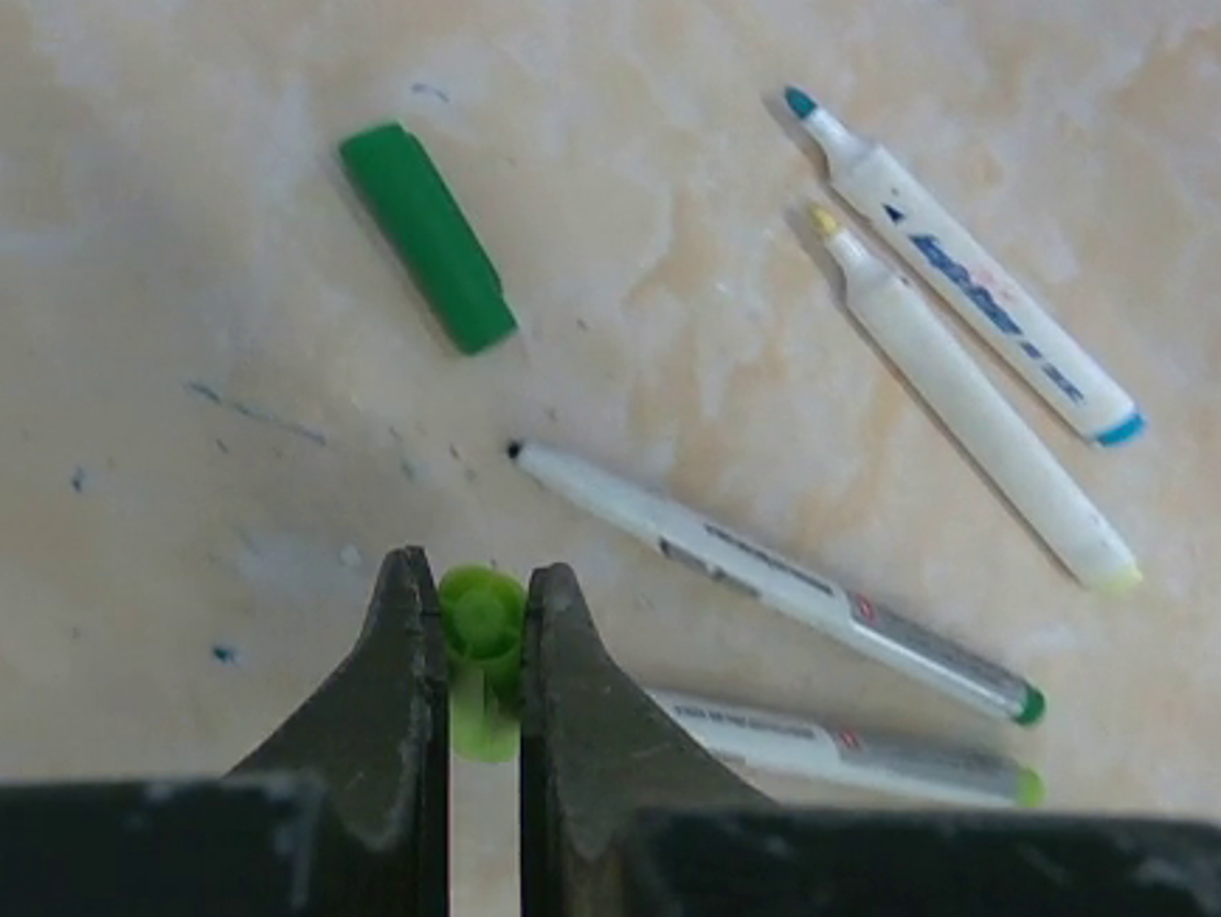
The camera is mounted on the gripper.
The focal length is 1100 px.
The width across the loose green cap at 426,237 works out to 0.013 meters.
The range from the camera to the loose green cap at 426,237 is 0.185 meters.
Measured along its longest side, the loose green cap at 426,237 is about 0.042 meters.
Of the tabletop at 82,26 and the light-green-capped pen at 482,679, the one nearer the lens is the light-green-capped pen.
